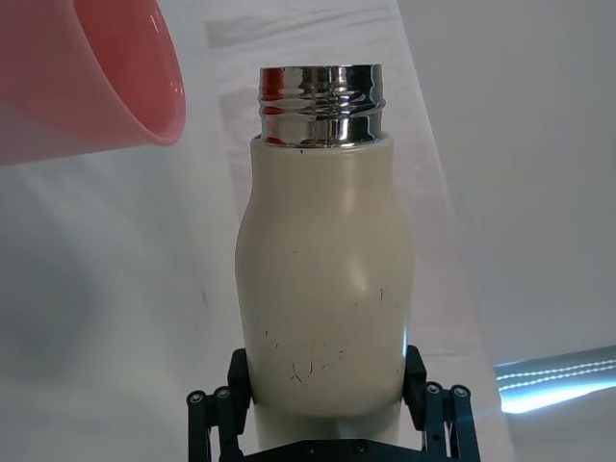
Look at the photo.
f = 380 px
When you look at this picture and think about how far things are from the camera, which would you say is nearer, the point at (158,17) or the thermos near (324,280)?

the thermos near (324,280)

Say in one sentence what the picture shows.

The picture shows a black gripper grasping an uncapped cream bottle close to a pink cup-like object.

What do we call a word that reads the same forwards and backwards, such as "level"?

Such a word is called a palindrome.

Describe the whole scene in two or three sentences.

A black two-fingered gripper holds a cream-coloured bottle with a bare, shiny metal threaded neck and some dark scuffs on its body. A pink cup-like object is at the upper left, and pale surfaces with a whitish cloth-like strip lie behind. A bright strip of light shows at the lower right.

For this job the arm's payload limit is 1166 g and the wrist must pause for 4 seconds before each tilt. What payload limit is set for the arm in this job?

The arm's payload limit is 1166 g.

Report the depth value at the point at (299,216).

11.2 cm

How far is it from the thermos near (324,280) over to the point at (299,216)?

2.1 cm

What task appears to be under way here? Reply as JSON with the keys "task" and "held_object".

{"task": "holding an open bottle near a pink cup, possibly to pour into it", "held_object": "cream-coloured bottle"}

